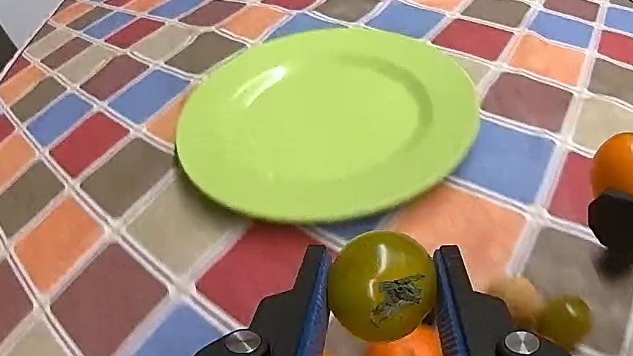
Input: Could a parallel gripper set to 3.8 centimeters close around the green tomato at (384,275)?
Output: Yes.
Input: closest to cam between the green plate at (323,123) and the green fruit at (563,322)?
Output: green fruit
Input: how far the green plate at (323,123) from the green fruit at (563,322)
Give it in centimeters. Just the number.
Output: 21.3
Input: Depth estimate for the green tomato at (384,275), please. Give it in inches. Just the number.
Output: 4.1
